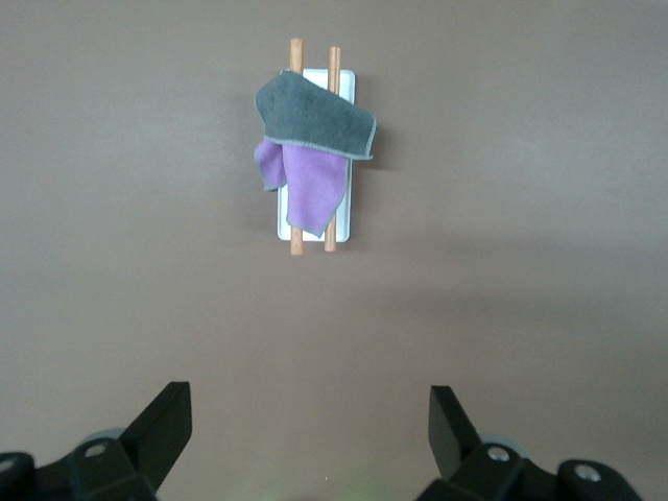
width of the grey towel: 6.5 cm
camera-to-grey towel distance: 45.0 cm
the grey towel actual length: 15.4 cm
